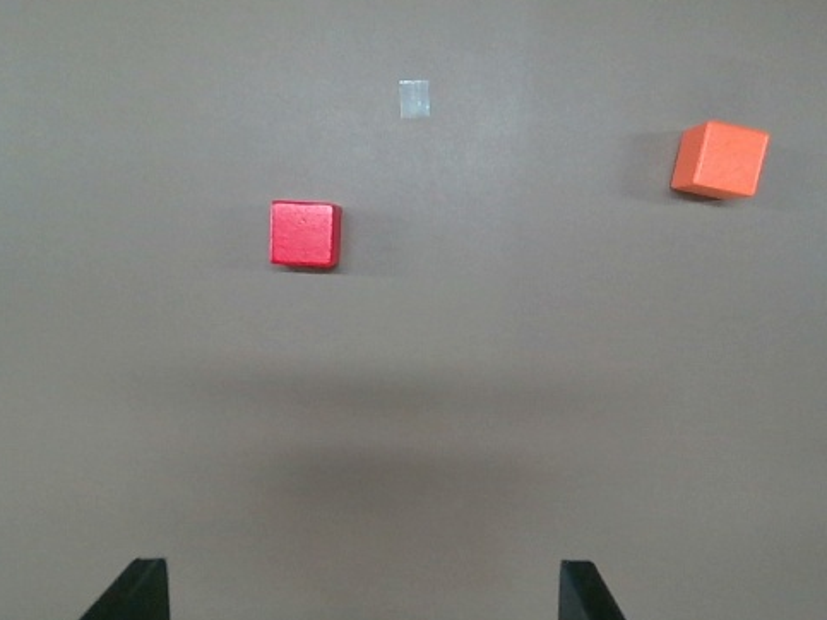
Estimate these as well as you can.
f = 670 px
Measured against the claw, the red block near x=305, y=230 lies left.
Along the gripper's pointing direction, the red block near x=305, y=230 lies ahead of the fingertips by 0.357 m.
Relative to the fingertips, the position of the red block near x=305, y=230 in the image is higher.
